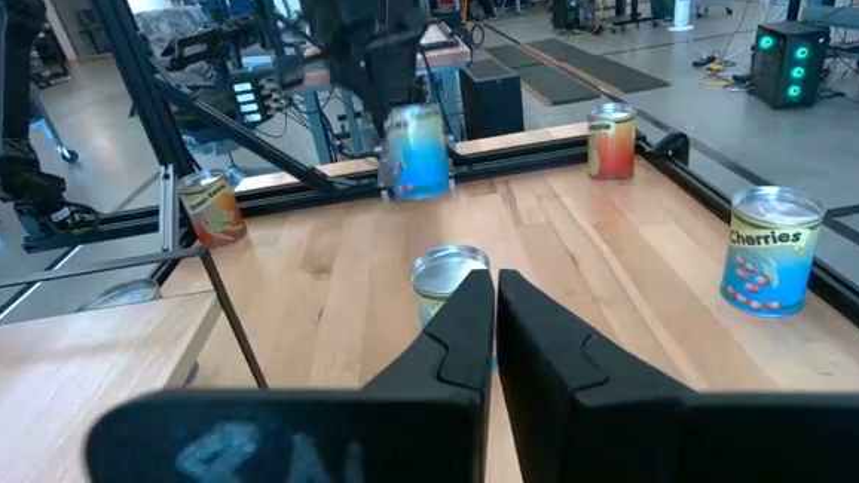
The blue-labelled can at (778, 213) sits 40.5 cm from the camera.
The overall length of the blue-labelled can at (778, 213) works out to 11.6 cm.
